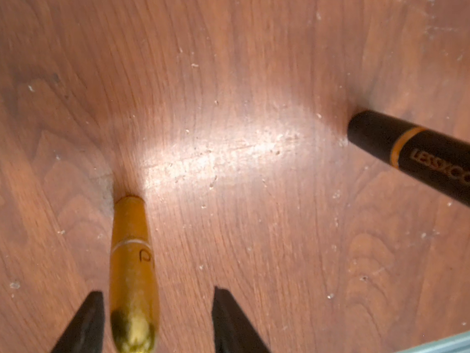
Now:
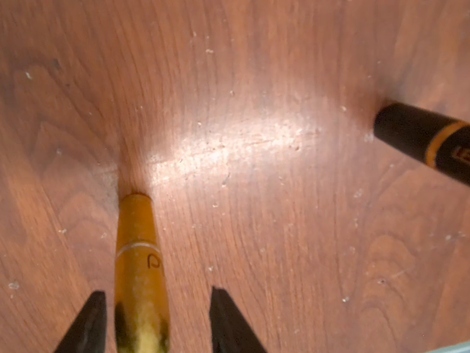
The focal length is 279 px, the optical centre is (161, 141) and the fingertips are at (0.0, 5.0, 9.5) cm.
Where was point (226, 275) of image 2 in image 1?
[216, 273]
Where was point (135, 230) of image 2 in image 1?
[129, 228]
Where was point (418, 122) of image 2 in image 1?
[383, 128]
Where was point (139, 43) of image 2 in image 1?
[131, 59]
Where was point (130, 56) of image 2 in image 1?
[122, 70]
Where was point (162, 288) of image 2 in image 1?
[152, 280]
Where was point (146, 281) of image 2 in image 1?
[138, 272]
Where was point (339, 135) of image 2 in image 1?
[316, 140]
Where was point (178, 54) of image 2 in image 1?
[166, 68]
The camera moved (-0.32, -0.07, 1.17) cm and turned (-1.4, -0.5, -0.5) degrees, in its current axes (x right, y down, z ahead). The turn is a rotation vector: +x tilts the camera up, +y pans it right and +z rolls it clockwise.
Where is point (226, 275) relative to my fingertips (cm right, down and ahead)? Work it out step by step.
Same point in image 1: (216, 273)
Lens distortion: small
With the camera's turn undone = (216, 273) rotated by (1.4, 0.5, 0.5) degrees = (217, 265)
Parallax in y = 265 - 275 = -10 px
Pixels from centre = 265 - 141 = 124 px
Depth = (focal length * move down - pixels from centre * move ahead) / parallax = (279 * (-0.07) - 124 * 1.17) / (-10) = (-19.53 - 145.08) / (-10) = -164.61 / (-10) = 16.5 cm
Right of the camera: about 3.9 cm
Down from the camera: about 7.4 cm
Offset = (right, down, depth) - fingertips = (3.9, 7.4, 16.5) - (0.0, 5.0, 9.5) = (3.9, 2.4, 7.0) cm
Between the fingers? no
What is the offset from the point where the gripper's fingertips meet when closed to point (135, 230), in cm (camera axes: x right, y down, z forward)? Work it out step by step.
Same point in image 1: (129, 228)
Lens distortion: small
With the camera's turn undone = (129, 228) rotated by (1.4, 0.5, 0.5) degrees = (131, 220)
Parallax in y = 220 - 230 = -10 px
Pixels from centre = 220 - 141 = 79 px
Depth = (focal length * move down - pixels from centre * move ahead) / parallax = (279 * (-0.07) - 79 * 1.17) / (-10) = (-19.53 - 92.43) / (-10) = -111.96 / (-10) = 11.2 cm
Right of the camera: about -1.0 cm
Down from the camera: about 3.3 cm
Offset = (right, down, depth) - fingertips = (-1.0, 3.3, 11.2) - (0.0, 5.0, 9.5) = (-1.0, -1.7, 1.7) cm
Between the fingers? no
